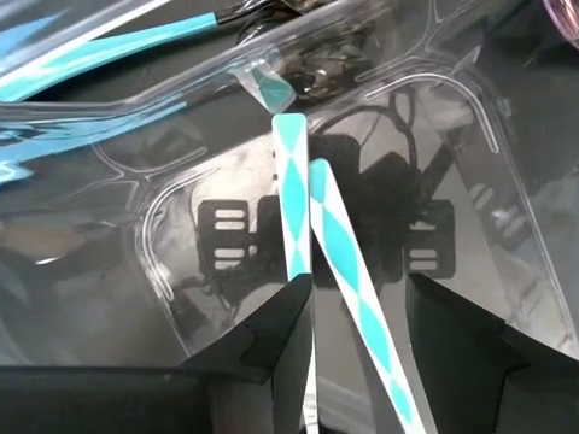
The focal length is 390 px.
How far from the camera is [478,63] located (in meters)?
0.141

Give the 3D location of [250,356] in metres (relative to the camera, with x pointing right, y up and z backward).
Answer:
(-0.006, -0.022, -0.062)

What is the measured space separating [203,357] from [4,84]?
13.7 cm

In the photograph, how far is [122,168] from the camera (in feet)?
0.503

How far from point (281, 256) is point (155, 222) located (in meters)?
0.051

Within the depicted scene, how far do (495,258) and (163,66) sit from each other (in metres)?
0.146

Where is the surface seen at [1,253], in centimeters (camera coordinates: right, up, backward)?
(-11.2, -1.4, -16.1)

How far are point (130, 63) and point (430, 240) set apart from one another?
13.1cm

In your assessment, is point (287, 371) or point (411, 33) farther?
point (411, 33)

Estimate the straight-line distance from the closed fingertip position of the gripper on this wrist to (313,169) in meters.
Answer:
0.049

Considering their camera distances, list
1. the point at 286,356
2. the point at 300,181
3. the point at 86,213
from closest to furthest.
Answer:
1. the point at 286,356
2. the point at 300,181
3. the point at 86,213

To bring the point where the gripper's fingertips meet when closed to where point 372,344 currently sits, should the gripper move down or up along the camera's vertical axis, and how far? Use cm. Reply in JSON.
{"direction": "down", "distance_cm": 2.9}

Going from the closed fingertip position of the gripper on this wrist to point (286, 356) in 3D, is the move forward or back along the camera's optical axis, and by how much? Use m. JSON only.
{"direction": "back", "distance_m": 0.042}

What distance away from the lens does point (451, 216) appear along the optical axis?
0.146 meters

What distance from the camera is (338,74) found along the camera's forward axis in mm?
140

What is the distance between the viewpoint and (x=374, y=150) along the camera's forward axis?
14.6 cm

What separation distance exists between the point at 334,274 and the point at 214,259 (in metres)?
0.048

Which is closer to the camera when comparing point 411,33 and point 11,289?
point 411,33

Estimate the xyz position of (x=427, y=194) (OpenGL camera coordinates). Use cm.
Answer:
(5.3, 0.9, -14.7)

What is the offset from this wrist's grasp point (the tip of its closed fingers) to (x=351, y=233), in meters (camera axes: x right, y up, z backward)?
(0.003, 0.014, -0.033)

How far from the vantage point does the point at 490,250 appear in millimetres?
147

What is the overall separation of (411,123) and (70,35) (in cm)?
12.8

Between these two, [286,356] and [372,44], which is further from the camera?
[372,44]

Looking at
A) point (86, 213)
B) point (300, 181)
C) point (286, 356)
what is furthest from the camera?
point (86, 213)

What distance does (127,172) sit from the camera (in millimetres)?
154

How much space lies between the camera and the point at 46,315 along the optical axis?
0.164 m

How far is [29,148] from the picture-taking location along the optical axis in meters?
0.150
